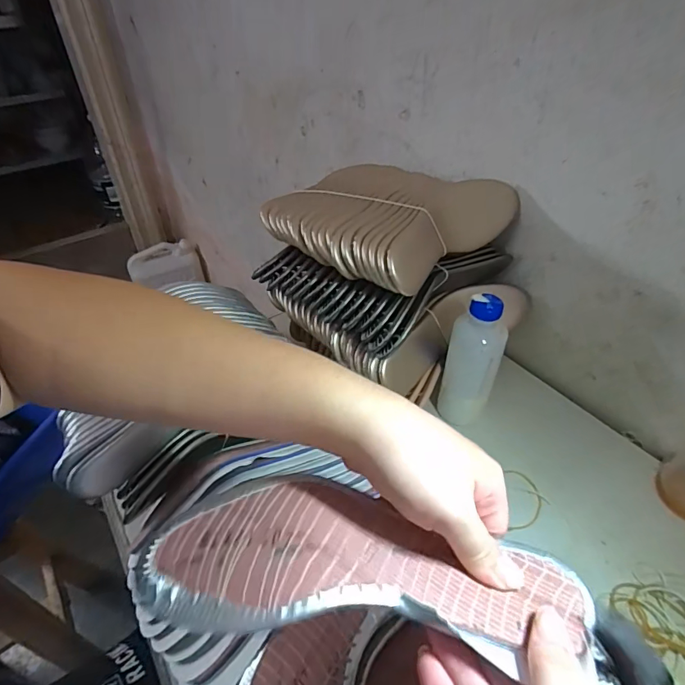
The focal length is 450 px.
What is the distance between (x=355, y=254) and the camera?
42.1cm

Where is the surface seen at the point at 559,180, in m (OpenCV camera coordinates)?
(0.231, -0.173, 0.468)

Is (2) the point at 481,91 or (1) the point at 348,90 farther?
(1) the point at 348,90

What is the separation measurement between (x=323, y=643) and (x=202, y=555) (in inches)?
6.06

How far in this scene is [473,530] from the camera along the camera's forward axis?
227mm

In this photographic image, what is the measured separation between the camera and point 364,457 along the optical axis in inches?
9.12

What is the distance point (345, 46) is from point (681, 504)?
2.432 feet

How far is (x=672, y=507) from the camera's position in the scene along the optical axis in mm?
471

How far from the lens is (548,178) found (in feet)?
1.569

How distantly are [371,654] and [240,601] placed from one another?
0.587 feet

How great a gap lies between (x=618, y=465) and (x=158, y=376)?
503mm

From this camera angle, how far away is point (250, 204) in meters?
1.463

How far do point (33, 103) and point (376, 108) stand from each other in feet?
6.910

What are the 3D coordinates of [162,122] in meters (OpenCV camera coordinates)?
(-0.607, -0.742, 1.454)

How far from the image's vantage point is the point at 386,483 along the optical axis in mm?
228

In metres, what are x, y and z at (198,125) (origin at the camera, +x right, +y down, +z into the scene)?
(-0.428, -0.643, 1.282)

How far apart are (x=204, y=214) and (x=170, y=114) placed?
0.338 m

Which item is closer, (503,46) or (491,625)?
(491,625)

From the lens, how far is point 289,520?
0.244 meters

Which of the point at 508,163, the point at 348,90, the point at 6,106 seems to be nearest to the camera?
the point at 508,163

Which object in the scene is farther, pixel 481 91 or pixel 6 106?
pixel 6 106

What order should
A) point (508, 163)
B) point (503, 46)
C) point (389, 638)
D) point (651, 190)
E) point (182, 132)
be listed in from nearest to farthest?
point (389, 638), point (651, 190), point (503, 46), point (508, 163), point (182, 132)

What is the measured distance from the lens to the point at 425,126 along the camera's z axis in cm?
58.0
